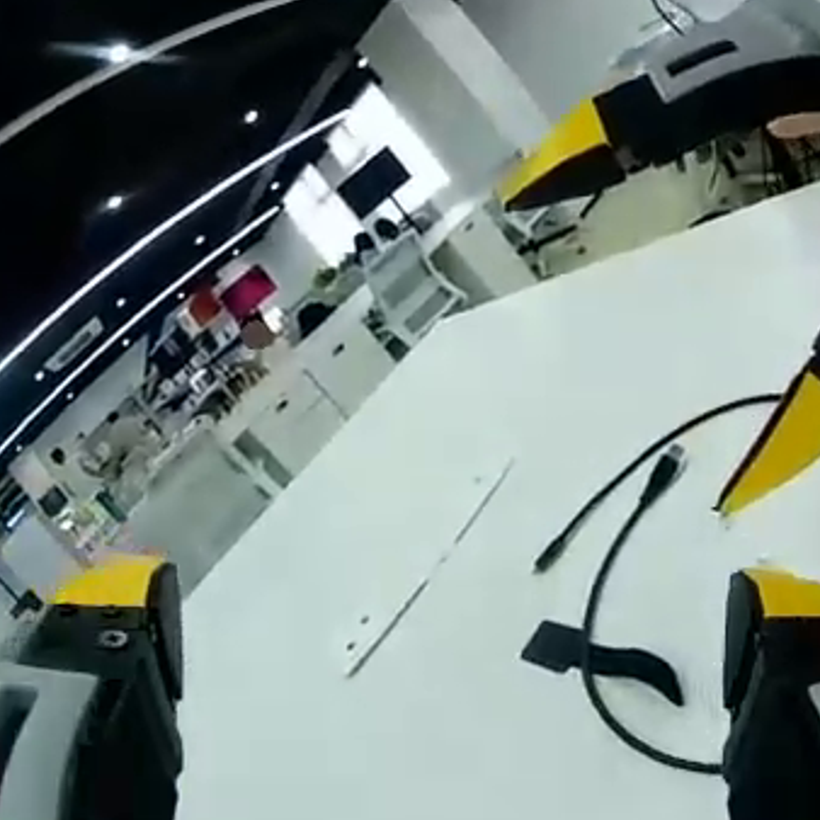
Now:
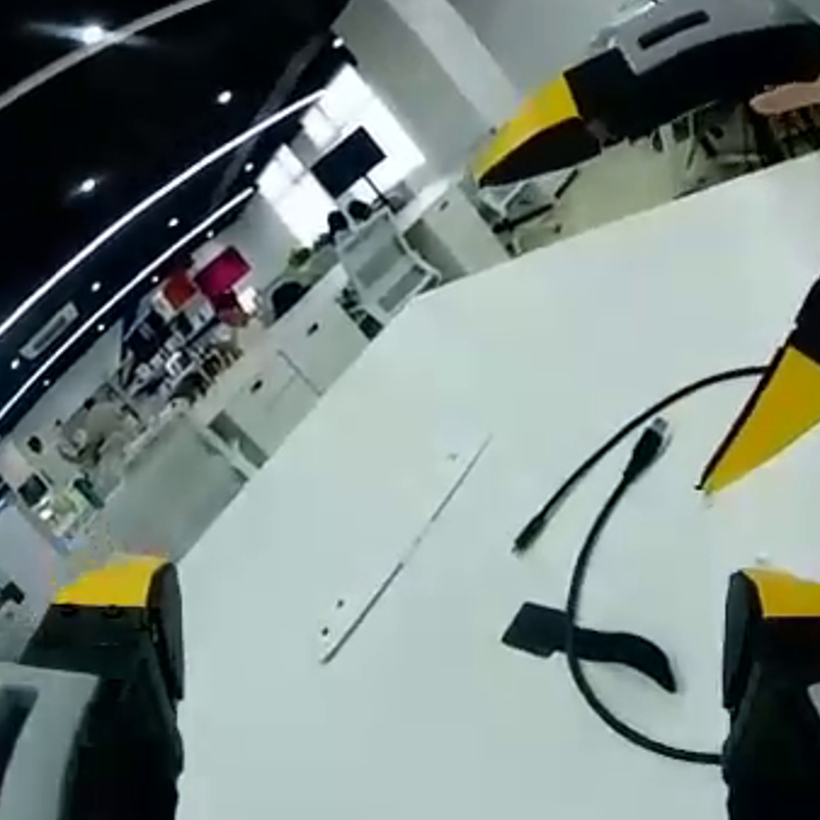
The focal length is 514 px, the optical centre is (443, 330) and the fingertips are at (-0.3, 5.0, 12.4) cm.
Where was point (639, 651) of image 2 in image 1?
[649, 666]
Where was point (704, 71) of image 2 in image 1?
[731, 101]
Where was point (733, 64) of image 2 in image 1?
[759, 94]
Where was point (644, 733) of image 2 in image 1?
[653, 745]
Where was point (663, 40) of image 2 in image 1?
[691, 68]
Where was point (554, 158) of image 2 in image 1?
[582, 184]
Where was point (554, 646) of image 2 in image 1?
[570, 662]
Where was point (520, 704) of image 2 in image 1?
[534, 718]
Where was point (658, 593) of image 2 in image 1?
[672, 611]
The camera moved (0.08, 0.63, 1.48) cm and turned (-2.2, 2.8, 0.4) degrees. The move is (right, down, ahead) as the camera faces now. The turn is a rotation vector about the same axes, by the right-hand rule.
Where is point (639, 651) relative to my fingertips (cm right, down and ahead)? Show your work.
In image 1: (649, 666)
Lens distortion: too large to triangulate
Depth ~ 22.6 cm
Right of the camera ~ 10.7 cm
Down from the camera ~ 17.6 cm
From the fingertips = (right, down, depth) - fingertips = (10.7, 17.6, 22.6) - (-0.3, 5.0, 12.4) = (11.0, 12.6, 10.2) cm
Is that point where the fingertips would close? no
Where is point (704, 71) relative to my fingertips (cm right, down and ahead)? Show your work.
In image 1: (731, 101)
Lens distortion: too large to triangulate
Depth ~ 13.5 cm
Right of the camera ~ 8.4 cm
Down from the camera ~ -8.3 cm
From the fingertips = (right, down, depth) - fingertips = (8.4, -8.3, 13.5) - (-0.3, 5.0, 12.4) = (8.7, -13.3, 1.1) cm
Is that point where the fingertips would close? no
